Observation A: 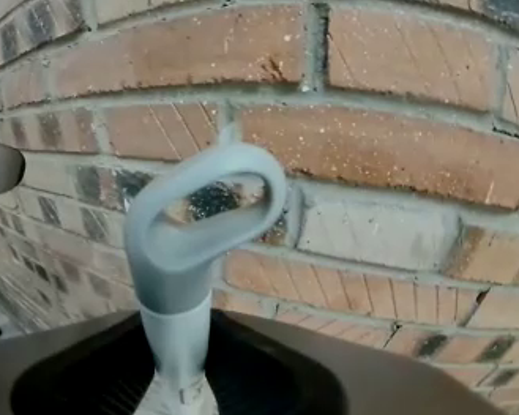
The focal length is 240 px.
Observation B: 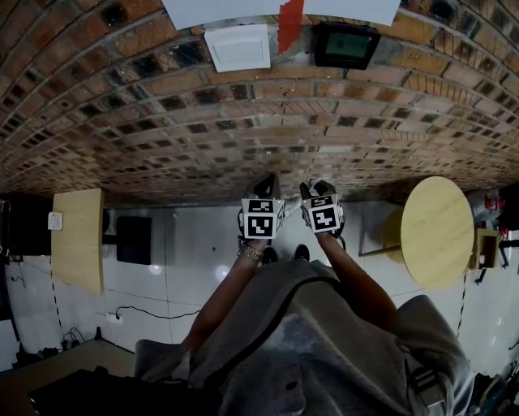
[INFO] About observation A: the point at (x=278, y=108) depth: 15.0 cm.
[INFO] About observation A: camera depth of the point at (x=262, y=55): 13.5 cm.
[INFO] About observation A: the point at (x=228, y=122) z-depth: 15.9 cm.
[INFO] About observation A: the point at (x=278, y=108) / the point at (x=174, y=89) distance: 7.6 cm.
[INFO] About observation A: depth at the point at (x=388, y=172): 15.6 cm.
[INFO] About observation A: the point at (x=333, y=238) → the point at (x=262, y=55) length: 13.7 cm.
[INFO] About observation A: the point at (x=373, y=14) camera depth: 11.4 cm.
